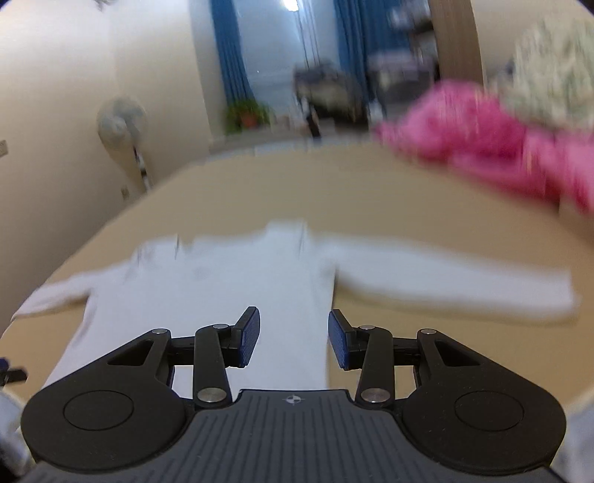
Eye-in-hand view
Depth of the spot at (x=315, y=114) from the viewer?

about 185.4 centimetres

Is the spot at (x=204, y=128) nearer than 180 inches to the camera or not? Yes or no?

yes

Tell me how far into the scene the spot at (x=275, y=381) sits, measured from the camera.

about 28.8 centimetres

